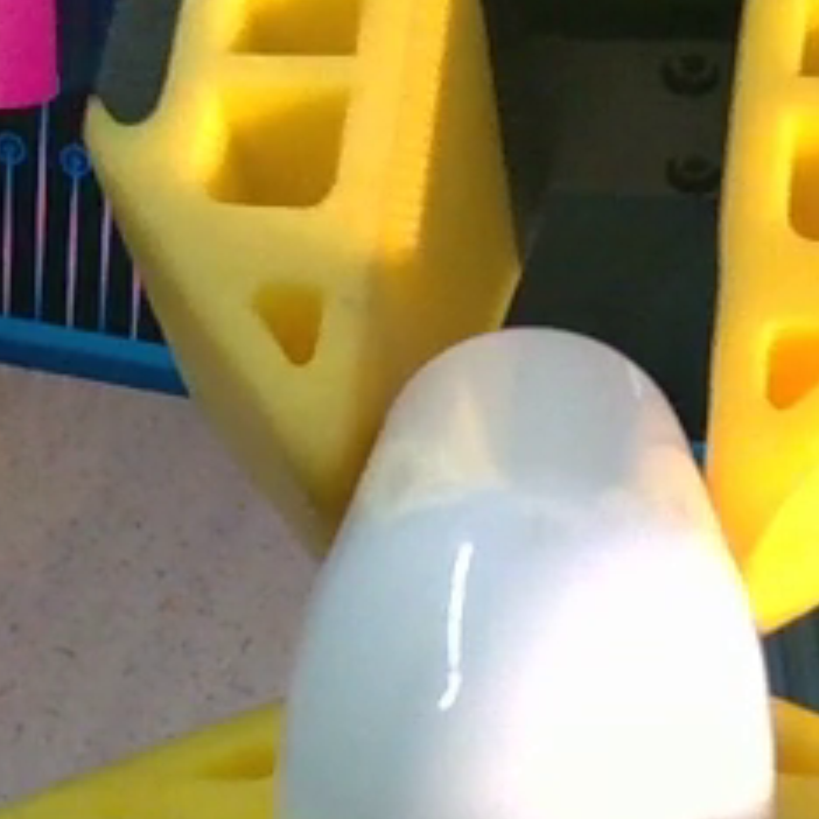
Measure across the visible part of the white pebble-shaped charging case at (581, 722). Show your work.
Physical size ≈ 2.1 cm
Opposite edges: (285, 722), (771, 722)
Apparent size = 771 - 285 = 486 px
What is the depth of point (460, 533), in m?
0.060
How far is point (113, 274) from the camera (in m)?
0.739
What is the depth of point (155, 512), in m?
0.586
